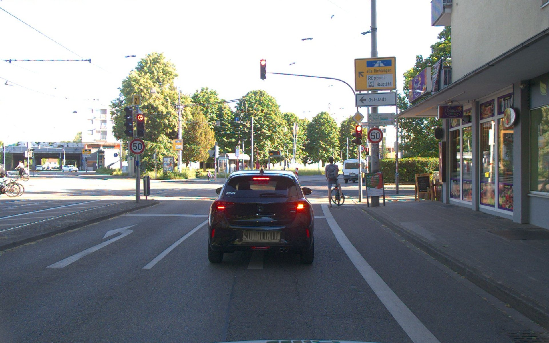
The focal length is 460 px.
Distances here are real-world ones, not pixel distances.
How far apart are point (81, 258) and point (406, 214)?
358 inches

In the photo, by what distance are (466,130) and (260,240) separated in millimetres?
12580

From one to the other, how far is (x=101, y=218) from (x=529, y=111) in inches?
434

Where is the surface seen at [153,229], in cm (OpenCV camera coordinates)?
(-298, 139, 1100)

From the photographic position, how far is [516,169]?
36.0 feet

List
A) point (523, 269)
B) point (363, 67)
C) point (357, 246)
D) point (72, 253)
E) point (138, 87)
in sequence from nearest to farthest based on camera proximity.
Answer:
1. point (523, 269)
2. point (72, 253)
3. point (357, 246)
4. point (363, 67)
5. point (138, 87)

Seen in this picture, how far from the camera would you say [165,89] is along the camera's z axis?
59.0m

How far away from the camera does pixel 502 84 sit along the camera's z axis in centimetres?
1115

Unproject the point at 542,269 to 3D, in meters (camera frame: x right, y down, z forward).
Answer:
(3.60, 1.31, 6.30)

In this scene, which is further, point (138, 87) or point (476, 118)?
point (138, 87)

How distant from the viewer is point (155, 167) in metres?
56.1

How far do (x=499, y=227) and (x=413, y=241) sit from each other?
2.12 metres

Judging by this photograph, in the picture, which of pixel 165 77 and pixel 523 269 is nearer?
pixel 523 269

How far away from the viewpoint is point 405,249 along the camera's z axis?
868 cm

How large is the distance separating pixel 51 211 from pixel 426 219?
11.9 metres

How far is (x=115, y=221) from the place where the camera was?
12.5 m

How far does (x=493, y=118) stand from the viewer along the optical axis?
41.7 feet

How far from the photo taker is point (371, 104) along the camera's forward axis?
57.5 feet

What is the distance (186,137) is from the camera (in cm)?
6342

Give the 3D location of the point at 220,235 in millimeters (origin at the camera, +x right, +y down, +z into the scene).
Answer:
(-891, 974, 7043)

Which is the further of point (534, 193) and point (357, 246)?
point (534, 193)

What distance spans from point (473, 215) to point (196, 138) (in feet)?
175

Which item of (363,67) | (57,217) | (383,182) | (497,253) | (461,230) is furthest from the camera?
(383,182)
